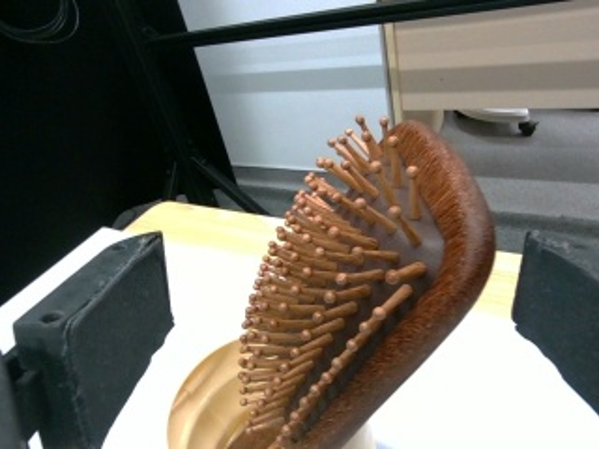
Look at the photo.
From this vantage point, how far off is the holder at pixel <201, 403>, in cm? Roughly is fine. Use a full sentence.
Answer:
In camera coordinates, the holder at pixel <201, 403> has a depth of 21 centimeters.
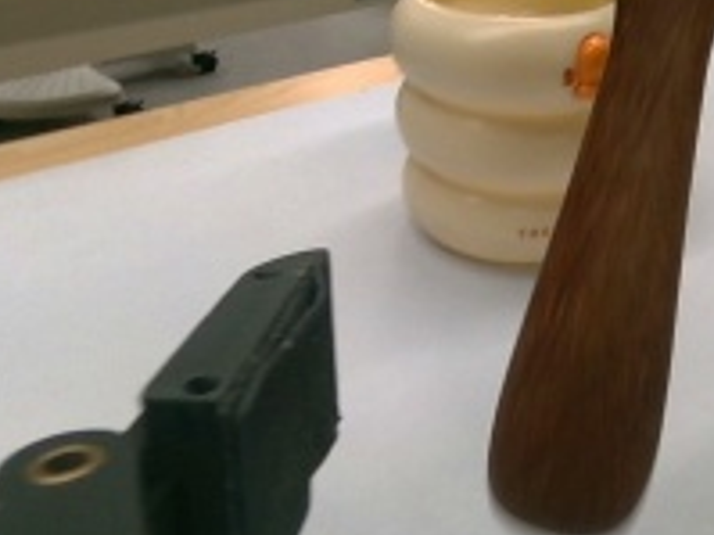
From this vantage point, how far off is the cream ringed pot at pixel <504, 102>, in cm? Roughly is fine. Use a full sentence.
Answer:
In camera coordinates, the cream ringed pot at pixel <504, 102> has a depth of 26 centimeters.
